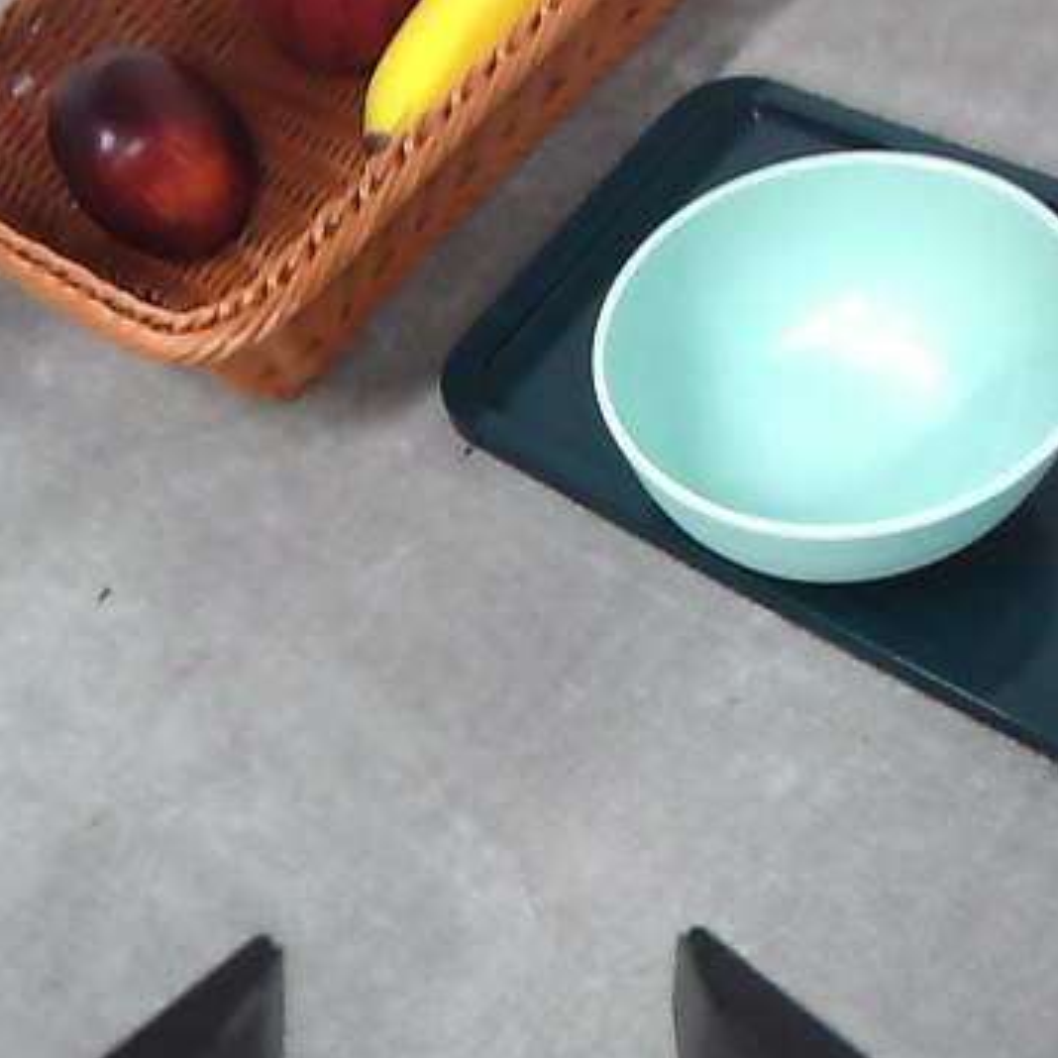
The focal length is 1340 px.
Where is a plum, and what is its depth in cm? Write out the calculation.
Pixel: (156, 147)
Opposite edges: (77, 204), (228, 103)
Size in the image = sqrt((228 - 77)^2 + (204 - 103)^2) = 182 px
Physical size ≈ 6.0 cm
Depth = focal length * physical size / size in the image = 1340 * 6.0 / 182 = 44.2 cm
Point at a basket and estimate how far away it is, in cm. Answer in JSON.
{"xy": [245, 316], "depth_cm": 37.1}
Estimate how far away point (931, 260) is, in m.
0.362
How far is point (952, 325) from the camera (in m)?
0.366
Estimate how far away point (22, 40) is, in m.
0.476
